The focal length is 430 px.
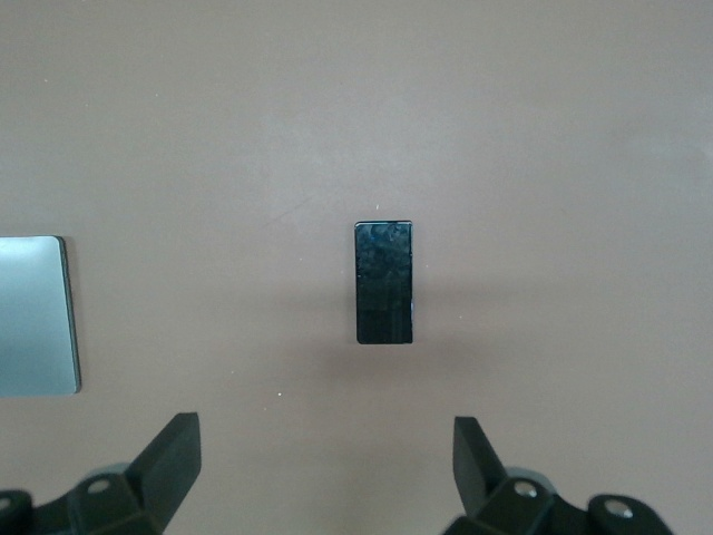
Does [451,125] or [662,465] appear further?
[662,465]

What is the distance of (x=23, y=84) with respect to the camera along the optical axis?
53.5 cm

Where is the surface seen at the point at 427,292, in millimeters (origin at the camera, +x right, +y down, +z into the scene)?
(87, 30, 557)

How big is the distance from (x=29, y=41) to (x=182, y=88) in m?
0.20

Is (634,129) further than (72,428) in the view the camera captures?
No

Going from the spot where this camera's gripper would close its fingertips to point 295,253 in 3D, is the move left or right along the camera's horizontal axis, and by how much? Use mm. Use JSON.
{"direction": "left", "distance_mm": 71}

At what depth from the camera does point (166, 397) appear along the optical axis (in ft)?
1.90

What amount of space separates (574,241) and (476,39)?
0.28 meters

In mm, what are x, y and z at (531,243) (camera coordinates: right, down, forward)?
(219, -33, 547)

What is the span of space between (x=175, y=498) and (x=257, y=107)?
492mm

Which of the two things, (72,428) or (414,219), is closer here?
(414,219)

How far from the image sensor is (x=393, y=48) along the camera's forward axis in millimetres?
523

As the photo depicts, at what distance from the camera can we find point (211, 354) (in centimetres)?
57.0

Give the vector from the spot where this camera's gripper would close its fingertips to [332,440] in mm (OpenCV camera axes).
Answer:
(-25, 172, 418)

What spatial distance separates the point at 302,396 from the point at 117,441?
0.871 feet

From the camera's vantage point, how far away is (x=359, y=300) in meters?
0.55

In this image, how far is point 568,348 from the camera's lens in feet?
1.84

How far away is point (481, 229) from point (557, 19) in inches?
10.48

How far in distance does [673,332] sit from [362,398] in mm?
415

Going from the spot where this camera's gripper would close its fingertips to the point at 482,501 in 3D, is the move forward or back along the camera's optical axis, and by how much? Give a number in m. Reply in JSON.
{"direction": "back", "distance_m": 0.050}

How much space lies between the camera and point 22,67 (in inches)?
21.00

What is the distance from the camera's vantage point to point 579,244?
54.6cm

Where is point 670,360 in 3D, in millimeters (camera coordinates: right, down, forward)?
(408, 120, 561)

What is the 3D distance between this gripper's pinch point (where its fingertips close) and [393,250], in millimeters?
394

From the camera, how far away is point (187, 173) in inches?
21.42
